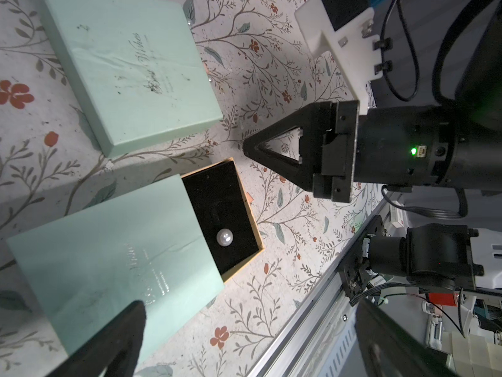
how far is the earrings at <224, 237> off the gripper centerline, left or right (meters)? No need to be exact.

Left by 0.02 meters

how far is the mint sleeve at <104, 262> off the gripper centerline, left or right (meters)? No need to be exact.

Left by 0.08 meters

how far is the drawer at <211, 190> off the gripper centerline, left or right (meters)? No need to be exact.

Left by 0.03 meters

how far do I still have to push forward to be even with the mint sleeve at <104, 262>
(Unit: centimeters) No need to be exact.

About 3 centimeters

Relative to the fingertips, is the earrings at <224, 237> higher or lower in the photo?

Higher

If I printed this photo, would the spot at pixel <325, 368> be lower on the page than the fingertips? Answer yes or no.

Yes

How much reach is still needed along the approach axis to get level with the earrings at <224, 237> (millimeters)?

About 77 millimeters

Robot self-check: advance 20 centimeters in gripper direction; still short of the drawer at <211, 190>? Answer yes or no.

No

